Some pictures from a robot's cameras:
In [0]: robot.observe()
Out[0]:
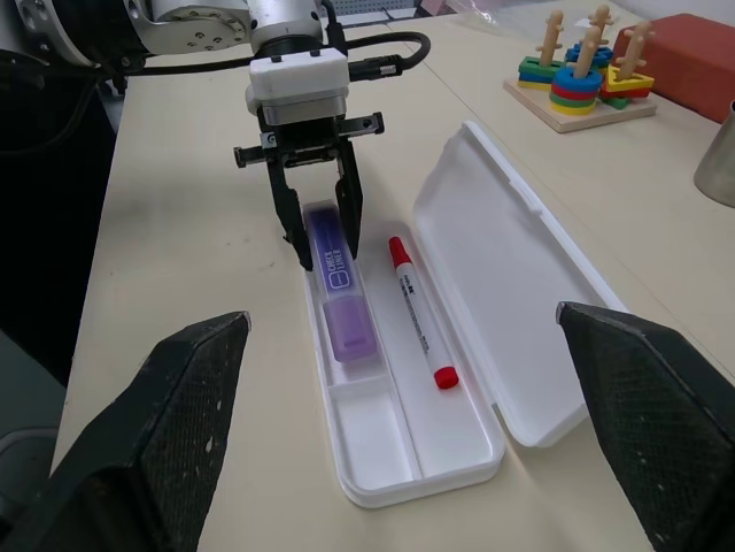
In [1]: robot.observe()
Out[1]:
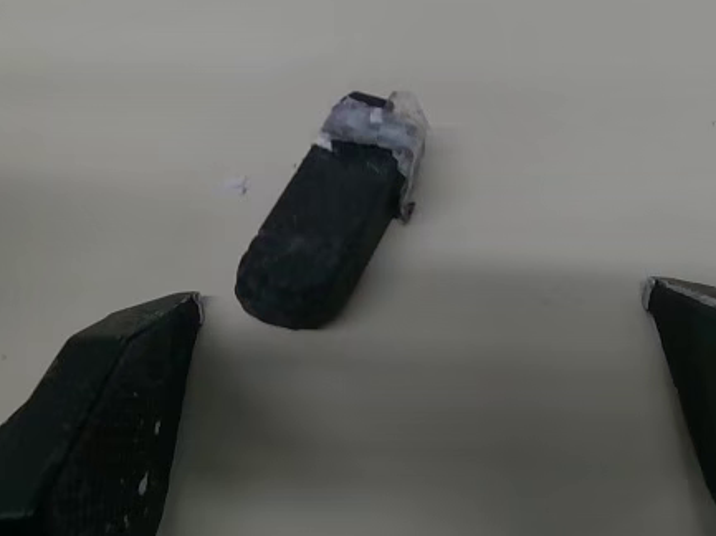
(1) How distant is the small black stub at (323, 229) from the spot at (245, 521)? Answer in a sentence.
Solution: Taking depth into account, the spot at (245, 521) and the small black stub at (323, 229) are 42 millimeters apart.
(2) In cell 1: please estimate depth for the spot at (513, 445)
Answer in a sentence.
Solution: Looking through the camera, the spot at (513, 445) is about 96 millimeters away.
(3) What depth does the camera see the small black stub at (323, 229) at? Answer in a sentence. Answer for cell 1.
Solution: Seen from the camera, the small black stub at (323, 229) lies at a depth of 93 millimeters.
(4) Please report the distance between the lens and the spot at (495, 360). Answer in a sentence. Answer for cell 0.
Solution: The spot at (495, 360) is at a depth of 267 millimeters.
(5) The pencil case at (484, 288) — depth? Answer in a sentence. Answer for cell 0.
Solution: The pencil case at (484, 288) sits 275 millimeters from the camera.
